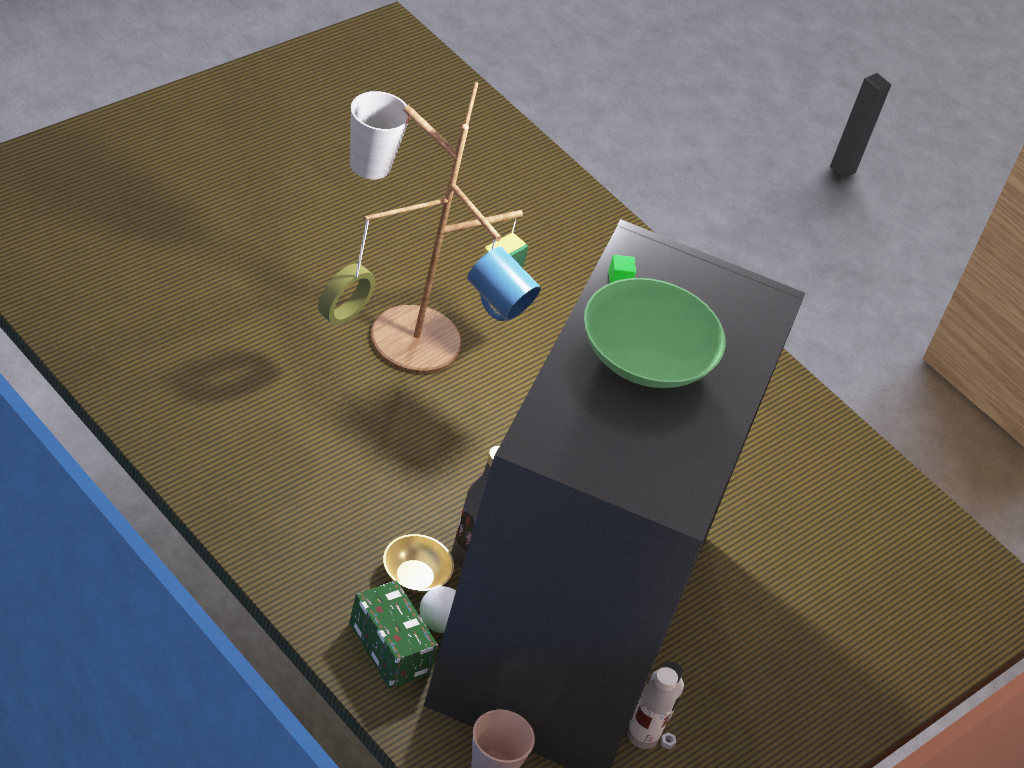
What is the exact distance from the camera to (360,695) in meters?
3.041

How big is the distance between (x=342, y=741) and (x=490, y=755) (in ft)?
2.765

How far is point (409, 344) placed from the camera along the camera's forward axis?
3.511 m

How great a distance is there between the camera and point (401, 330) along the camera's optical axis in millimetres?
3530

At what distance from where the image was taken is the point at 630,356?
2830 mm

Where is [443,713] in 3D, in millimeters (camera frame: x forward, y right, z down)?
(3045, -96, 461)

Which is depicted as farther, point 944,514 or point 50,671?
point 944,514

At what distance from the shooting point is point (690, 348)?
2.853 meters

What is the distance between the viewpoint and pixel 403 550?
321.4 cm

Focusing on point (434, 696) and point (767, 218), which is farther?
point (767, 218)

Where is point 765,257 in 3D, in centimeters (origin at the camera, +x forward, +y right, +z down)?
(490.5, 57.1, -28.5)

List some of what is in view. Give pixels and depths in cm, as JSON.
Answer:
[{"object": "bowl", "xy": [418, 563], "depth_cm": 321.8}]

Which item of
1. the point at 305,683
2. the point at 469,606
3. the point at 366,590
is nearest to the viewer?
the point at 469,606

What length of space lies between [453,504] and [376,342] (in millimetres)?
337

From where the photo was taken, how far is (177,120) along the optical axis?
379.7 cm

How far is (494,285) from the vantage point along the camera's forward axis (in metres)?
3.207

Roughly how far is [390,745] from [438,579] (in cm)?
29.8

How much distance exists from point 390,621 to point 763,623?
59.2cm
